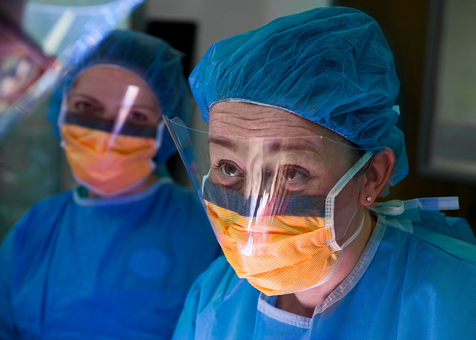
Q1. How much is the distance from the clear face shield at (278, 203) to the mask ear strap at (332, 199)? Tell me briefly.
A1. About 51 millimetres, straight-line.

